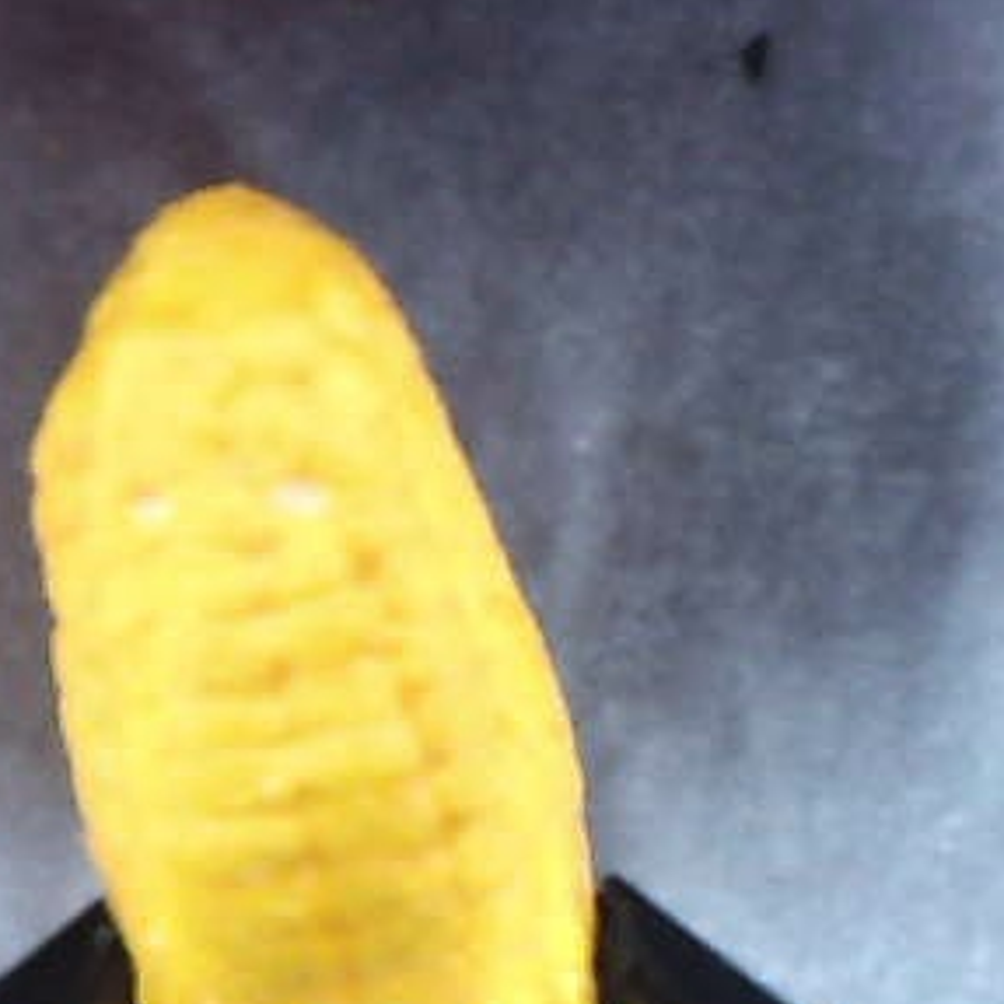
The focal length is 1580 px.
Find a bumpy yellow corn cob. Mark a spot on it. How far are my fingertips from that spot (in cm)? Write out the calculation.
Where the fingertips would meet: at (372, 932), depth ≈ 13.3 cm
Bumpy yellow corn cob: at (320, 732), depth ≈ 10.8 cm
Forward = object depth - fingertip depth = 10.8 - 13.3 = -2.5 cm
Right of the fingertips ≈ -0.4 cm
Down from the fingertips ≈ -1.9 cm
Distance = √(forward² + right² + down²) = √((-2.5)² + (-0.4)² + (-1.9)²) = 3.2 cm
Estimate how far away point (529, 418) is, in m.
0.144
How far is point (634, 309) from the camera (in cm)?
14.4
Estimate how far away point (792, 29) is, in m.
0.141
